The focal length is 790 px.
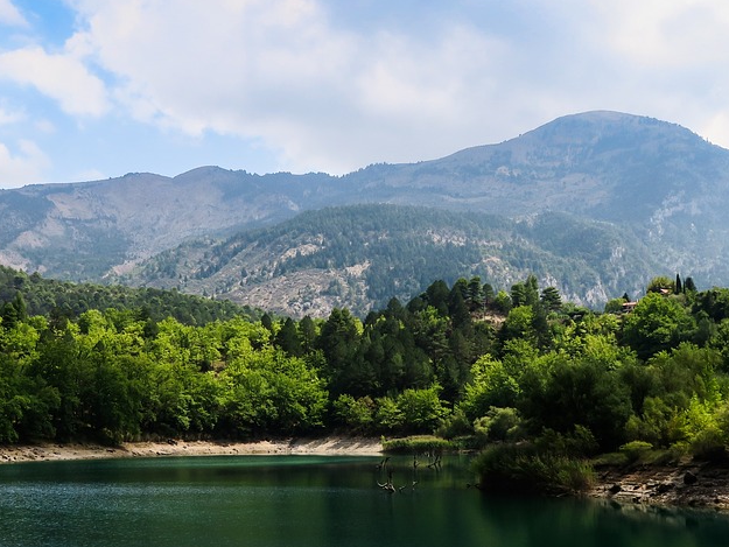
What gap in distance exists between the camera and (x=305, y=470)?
77993 mm

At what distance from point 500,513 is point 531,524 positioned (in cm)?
423

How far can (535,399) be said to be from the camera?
192 feet

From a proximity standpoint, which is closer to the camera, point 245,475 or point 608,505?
point 608,505

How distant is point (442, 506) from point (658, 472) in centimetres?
1441

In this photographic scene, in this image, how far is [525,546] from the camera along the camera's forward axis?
33311 millimetres

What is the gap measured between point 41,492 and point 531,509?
32956 millimetres

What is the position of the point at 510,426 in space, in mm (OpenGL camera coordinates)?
(13940, -14899, -76096)

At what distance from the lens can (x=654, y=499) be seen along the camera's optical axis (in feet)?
156

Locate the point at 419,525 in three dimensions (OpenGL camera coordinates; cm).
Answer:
(277, -1293, -3945)

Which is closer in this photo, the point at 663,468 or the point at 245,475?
the point at 663,468

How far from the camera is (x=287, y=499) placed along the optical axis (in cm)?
4994

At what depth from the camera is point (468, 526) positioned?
129 feet

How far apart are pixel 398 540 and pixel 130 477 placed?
38991mm

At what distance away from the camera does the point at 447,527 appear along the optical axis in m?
38.6

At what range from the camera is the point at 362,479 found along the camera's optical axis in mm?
66462

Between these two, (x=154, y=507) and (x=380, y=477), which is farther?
(x=380, y=477)

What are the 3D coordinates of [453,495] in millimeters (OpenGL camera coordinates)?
(6088, -15451, -53918)

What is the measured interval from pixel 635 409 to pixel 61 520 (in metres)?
40.1

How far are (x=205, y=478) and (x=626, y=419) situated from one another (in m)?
34.5

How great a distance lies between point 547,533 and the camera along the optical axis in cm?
3689
